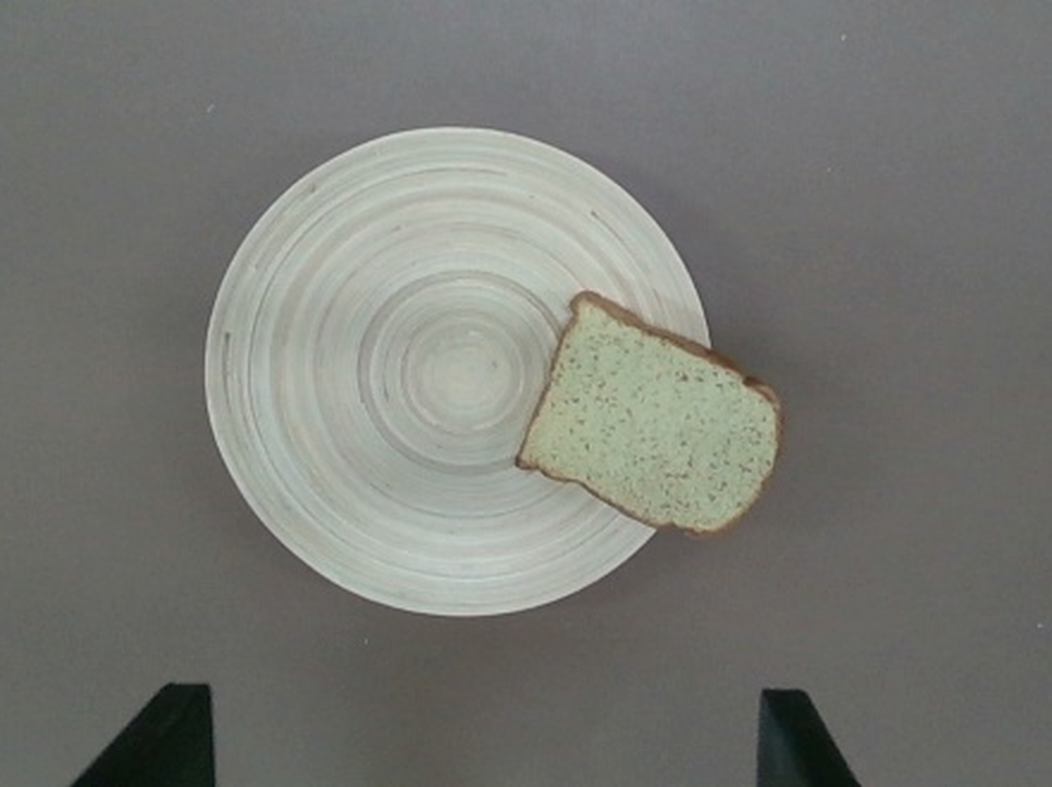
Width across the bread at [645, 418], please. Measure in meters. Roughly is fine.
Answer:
0.14 meters
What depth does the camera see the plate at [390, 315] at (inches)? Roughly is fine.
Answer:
22 inches
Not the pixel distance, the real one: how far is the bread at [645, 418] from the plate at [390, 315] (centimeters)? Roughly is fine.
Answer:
17 centimeters
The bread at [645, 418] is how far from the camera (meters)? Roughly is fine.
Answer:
0.54 meters
